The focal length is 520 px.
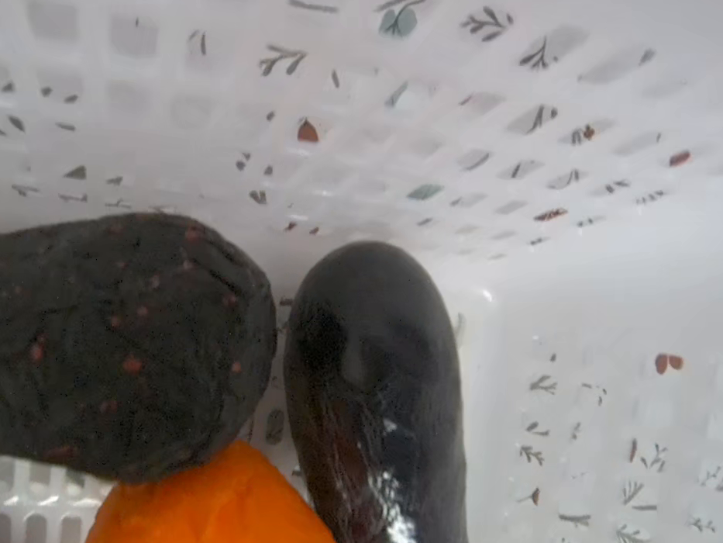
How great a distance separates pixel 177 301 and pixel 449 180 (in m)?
0.06

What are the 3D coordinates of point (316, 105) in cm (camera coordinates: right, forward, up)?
(-0.8, 8.8, 2.4)

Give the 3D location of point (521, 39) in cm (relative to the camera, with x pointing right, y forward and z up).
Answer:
(1.9, 8.0, 2.7)

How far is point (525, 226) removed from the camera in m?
0.14

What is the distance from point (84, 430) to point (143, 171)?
51mm

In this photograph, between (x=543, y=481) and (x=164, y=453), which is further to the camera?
(x=543, y=481)

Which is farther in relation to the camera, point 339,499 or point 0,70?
point 339,499

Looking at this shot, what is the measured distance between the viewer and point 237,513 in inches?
3.82

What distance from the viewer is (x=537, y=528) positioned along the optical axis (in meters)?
0.17

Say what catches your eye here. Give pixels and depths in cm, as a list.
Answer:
- white basket (644, 121): 10.1 cm

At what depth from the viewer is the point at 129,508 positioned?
9.4 cm

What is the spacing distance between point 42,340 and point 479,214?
0.10 meters

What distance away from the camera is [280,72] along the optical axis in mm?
79

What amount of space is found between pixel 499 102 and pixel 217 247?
0.05 m

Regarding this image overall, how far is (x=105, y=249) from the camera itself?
0.277ft

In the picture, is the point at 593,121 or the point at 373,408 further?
the point at 373,408

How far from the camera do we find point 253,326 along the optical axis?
0.10 meters

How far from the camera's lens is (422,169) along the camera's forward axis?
11.1 centimetres
